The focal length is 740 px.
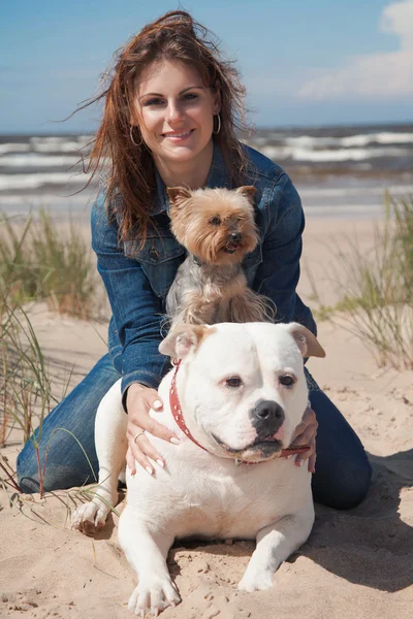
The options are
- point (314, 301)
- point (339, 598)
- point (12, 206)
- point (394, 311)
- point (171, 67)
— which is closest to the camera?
point (339, 598)

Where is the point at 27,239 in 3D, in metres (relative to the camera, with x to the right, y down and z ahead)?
(-1.71, -0.67, 7.04)

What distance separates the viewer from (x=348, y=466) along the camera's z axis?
348cm

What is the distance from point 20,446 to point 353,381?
2304mm

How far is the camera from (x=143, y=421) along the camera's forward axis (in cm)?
272

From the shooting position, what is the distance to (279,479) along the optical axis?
2.59 m

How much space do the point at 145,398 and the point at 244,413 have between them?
27.4 inches

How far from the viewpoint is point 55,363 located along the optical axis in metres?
5.02

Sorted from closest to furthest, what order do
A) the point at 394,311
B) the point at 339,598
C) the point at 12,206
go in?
the point at 339,598
the point at 394,311
the point at 12,206

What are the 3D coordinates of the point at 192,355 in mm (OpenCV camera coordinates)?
(-47, 154, 2471)

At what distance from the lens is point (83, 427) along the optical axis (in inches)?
141

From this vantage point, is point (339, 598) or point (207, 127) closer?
point (339, 598)

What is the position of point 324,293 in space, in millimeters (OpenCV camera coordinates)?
(1233, -167, 7672)

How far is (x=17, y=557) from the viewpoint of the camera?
2779mm

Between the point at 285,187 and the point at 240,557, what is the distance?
166 cm

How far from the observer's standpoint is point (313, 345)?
2648 mm

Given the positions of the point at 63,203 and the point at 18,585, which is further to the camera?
the point at 63,203

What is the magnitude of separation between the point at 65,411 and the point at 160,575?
4.39 feet

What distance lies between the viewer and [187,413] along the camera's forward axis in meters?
2.46

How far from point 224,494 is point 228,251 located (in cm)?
124

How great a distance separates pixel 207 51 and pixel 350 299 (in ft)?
10.7

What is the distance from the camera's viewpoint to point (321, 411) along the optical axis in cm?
366

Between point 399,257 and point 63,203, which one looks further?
point 63,203
